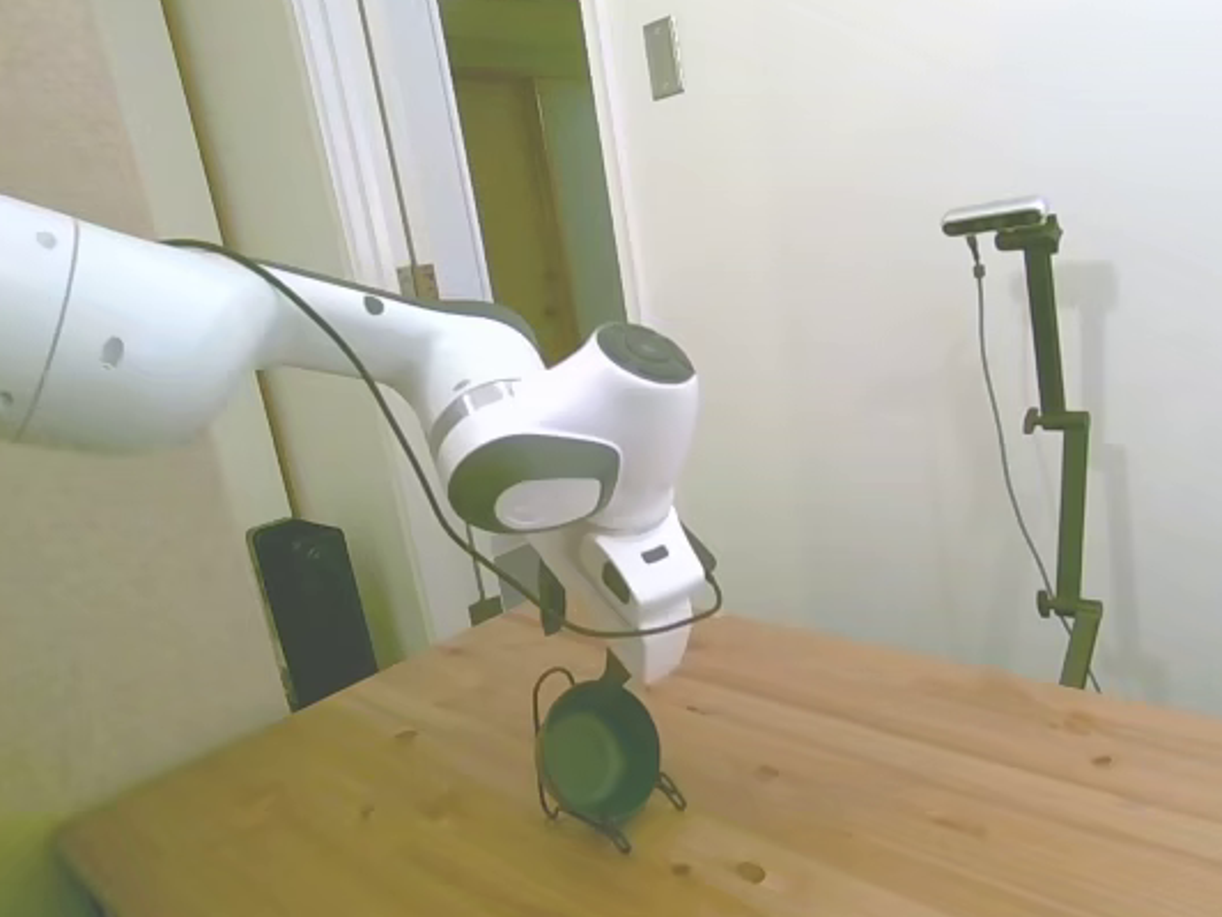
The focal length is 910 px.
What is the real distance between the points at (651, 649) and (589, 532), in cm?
9.9
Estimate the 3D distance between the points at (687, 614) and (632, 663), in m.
0.060
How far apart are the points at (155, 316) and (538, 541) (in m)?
0.394
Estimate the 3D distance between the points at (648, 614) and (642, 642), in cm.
2.2
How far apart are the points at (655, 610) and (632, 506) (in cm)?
8.2
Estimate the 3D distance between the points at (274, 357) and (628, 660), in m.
0.331
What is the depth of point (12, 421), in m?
0.399
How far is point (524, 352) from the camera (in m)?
0.621
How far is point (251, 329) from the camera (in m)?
0.472
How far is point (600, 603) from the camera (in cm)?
71.2
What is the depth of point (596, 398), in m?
0.572
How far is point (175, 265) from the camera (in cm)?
43.8
